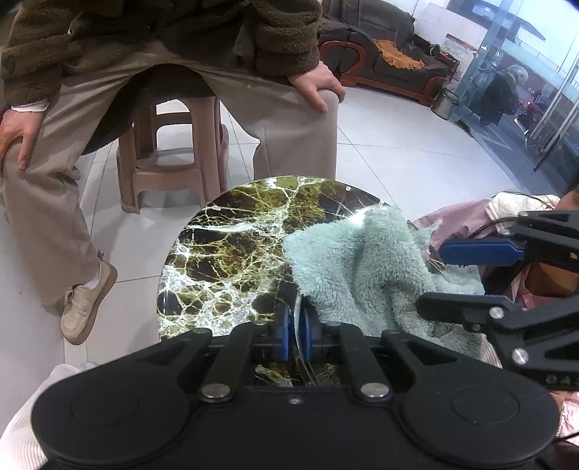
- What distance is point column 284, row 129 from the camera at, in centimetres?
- 52.1 centimetres
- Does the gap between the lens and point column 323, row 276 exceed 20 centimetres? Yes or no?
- no
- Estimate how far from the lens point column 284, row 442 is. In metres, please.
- 0.042 metres
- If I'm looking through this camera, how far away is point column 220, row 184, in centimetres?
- 86.9 centimetres
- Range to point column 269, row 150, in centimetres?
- 54.5 centimetres
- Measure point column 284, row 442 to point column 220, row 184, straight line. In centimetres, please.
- 90.0 centimetres
